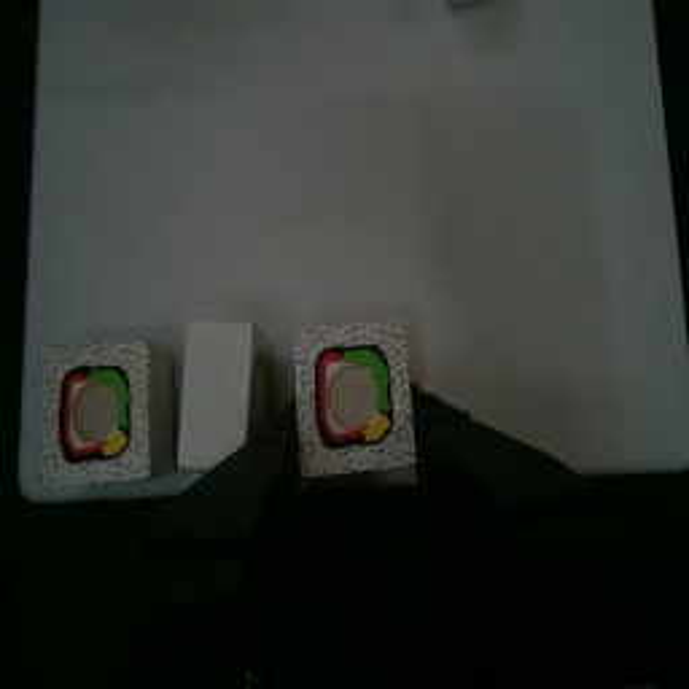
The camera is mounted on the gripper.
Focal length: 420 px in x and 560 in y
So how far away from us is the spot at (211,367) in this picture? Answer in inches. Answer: 5.9
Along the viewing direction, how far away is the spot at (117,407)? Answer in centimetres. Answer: 15.6
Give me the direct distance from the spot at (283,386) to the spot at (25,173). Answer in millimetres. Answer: 138
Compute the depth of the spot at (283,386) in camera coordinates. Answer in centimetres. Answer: 18.2
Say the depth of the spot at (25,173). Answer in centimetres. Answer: 18.8
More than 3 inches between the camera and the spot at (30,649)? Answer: yes
